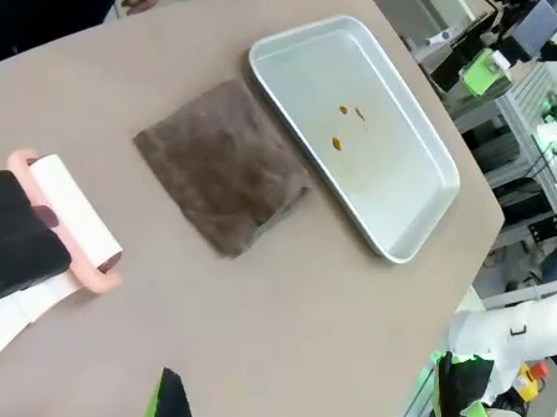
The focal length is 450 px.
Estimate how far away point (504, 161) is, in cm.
201.0
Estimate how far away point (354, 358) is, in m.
0.543
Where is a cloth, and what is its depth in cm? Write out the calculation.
Location: (219, 155)
Endpoints: (184, 107), (270, 225)
Size in pixels = sqrt((270 - 184)^2 + (225 - 107)^2) = 146 px
Physical size: about 16.3 cm
Depth = focal length * physical size / size in pixels = 450 * 16.3 / 146 = 50.2 cm
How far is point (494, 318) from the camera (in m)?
0.844
